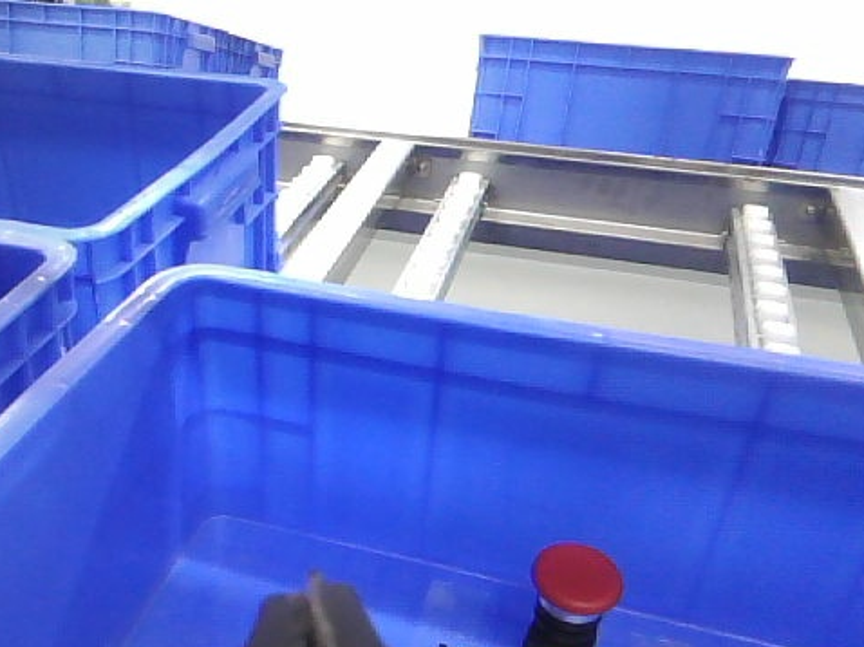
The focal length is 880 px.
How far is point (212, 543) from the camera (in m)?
0.489
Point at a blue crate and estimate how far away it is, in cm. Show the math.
Location: (544, 91)
Edge pixels: (478, 85), (777, 111)
Size in the image = √((777 − 478)² + (111 − 85)²) = 300 px
Actual size ≈ 34.6 cm
Distance = focal length × actual size / size in the image = 880 × 34.6 / 300 = 101.5 cm
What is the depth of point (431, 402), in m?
0.417
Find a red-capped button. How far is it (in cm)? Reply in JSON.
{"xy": [577, 577], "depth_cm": 37.6}
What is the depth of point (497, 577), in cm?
46.4
